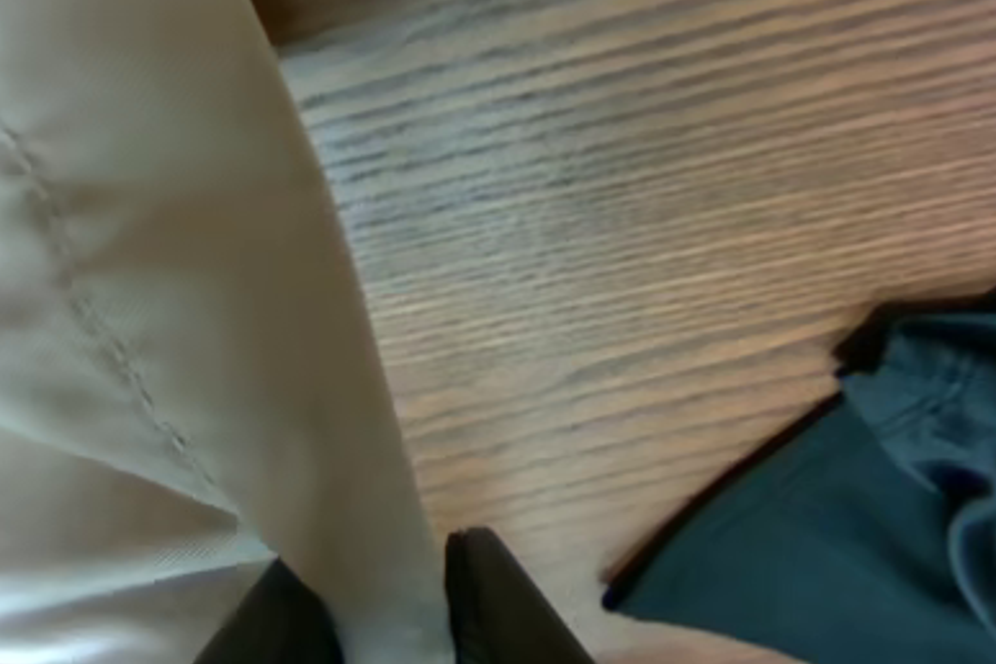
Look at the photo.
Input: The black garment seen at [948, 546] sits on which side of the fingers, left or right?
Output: right
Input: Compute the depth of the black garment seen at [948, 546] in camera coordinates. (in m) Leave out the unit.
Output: 0.224
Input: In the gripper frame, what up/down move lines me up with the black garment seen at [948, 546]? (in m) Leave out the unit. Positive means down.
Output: 0.091
